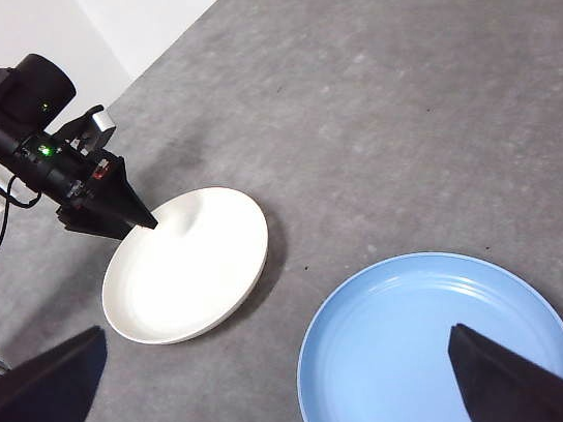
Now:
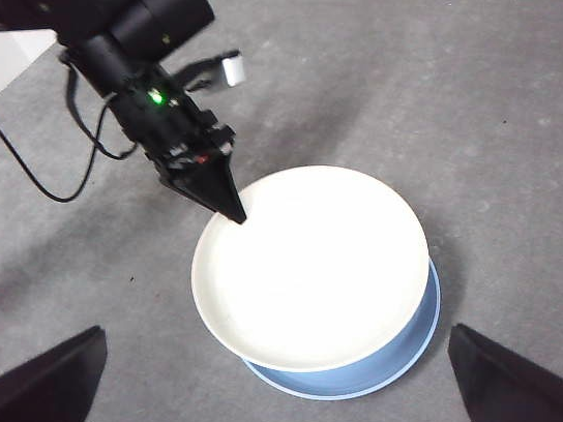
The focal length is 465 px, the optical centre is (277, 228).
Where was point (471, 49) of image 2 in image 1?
out of view
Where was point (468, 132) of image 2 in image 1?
out of view
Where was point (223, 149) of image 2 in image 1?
moved
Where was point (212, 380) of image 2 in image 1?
out of view
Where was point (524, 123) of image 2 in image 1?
out of view
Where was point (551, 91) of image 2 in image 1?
out of view
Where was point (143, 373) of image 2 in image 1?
out of view
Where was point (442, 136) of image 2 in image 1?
out of view
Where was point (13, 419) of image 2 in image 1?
on the gripper
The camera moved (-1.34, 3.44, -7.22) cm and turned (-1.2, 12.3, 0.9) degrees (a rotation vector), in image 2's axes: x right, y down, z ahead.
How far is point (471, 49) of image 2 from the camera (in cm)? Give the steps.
Match in image 1: out of view, so can't triangulate
Depth ≈ 61.3 cm
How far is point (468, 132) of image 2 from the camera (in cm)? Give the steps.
Match in image 1: out of view, so can't triangulate
Depth ≈ 53.6 cm
